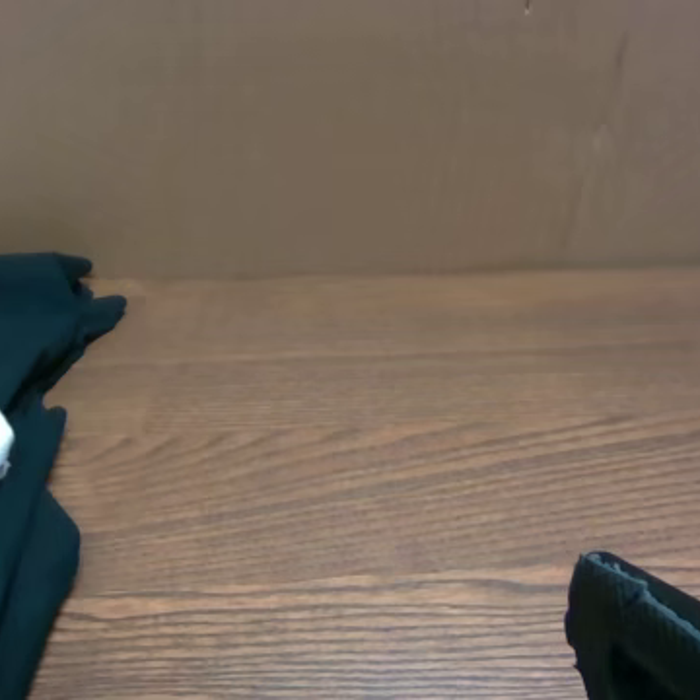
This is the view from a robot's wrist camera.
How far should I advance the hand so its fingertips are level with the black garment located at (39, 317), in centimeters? 36.4
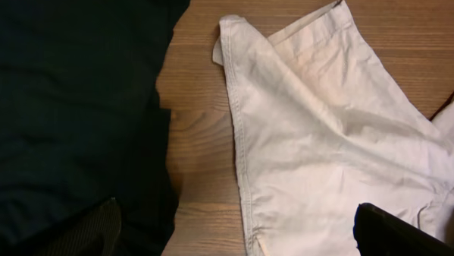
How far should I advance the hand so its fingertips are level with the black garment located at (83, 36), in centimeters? 24.5
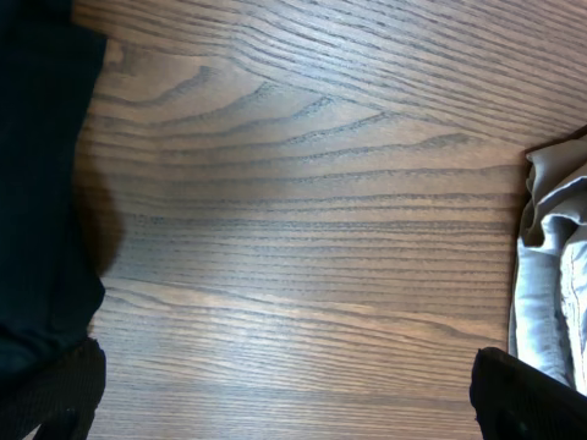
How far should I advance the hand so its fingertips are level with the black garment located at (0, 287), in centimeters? 7.5
